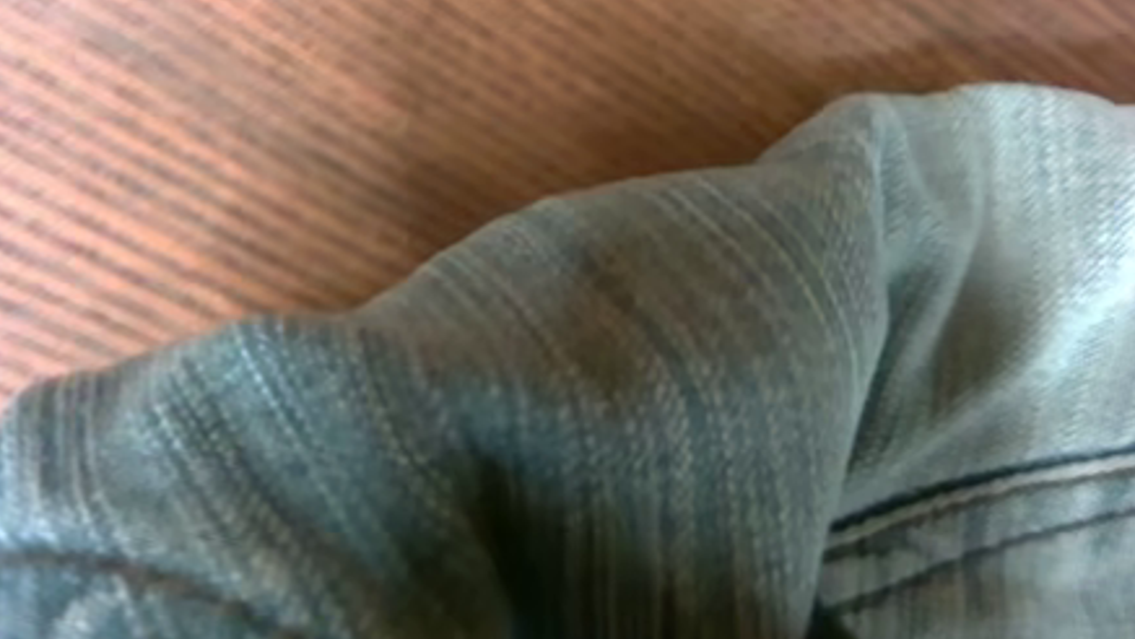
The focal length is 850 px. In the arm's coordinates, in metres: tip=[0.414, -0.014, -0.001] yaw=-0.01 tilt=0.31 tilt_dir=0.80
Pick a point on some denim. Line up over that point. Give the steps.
Denim: at (881, 424)
Going straight down, the gripper lands at: (568, 551)
Gap right in the picture ~ 0.042 m
Gap up in the picture ~ 0.008 m
Picture right, in the arm's axes = (cos(yaw), sin(yaw)) = (cos(-0.01), sin(-0.01)) = (1.000, -0.010)
Picture up, in the arm's axes = (-sin(yaw), cos(yaw)) = (0.010, 1.000)
Move = gap right * picture right + gap up * picture up = 0.042 * (1.000, -0.010) + 0.008 * (0.010, 1.000) = (0.042, 0.008) m
Goal = tip + move = (0.414, -0.014) + (0.042, 0.008) = (0.456, -0.006) m
Distance to move = sqrt(0.042**2 + 0.008**2) = 0.043 m
Lined up to begin with (within 0.02 m)? 0.043 >= 0.02, so no
